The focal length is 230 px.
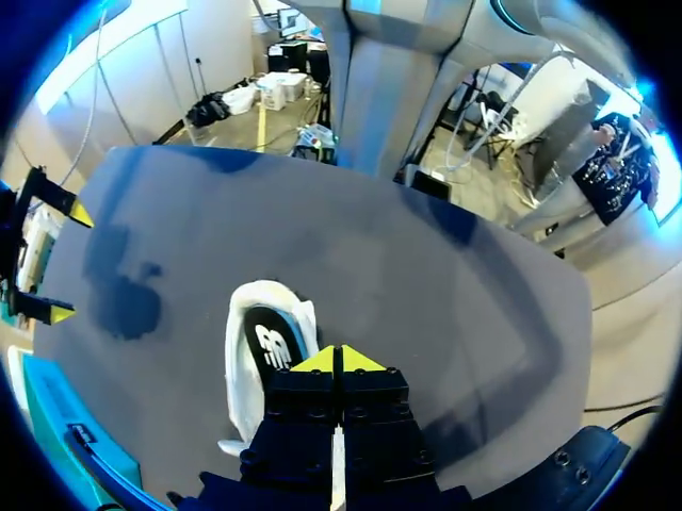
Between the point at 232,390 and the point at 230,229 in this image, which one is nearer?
the point at 232,390

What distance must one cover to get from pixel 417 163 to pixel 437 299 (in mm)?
1067

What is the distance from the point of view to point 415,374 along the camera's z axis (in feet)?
0.855

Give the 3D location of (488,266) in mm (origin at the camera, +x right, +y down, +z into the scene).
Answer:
(265, 10, 337)

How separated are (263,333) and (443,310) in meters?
0.248

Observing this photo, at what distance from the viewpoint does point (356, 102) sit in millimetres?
528

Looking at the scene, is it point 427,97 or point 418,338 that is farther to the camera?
point 427,97

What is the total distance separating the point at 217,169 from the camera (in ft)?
1.206

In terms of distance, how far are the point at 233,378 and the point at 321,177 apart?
0.333m

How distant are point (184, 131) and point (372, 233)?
2288mm

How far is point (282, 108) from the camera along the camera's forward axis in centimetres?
172.5

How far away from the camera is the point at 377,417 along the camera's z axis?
2.47 inches

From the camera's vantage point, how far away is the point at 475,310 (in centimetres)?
30.4

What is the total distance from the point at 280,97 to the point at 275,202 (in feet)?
6.337

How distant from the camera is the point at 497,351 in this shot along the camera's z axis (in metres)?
0.278

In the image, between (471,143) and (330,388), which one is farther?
(471,143)

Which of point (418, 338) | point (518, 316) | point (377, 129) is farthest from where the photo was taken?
point (377, 129)

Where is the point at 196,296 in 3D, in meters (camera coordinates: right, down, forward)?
(-0.203, 0.051, 0.273)

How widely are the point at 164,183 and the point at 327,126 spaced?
3.540 ft

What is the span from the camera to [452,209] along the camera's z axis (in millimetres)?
378

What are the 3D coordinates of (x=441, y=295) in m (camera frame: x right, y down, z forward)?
(0.152, 0.051, 0.309)

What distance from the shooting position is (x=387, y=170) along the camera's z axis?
0.725 m

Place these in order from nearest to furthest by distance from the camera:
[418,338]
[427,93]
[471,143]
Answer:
[418,338], [427,93], [471,143]
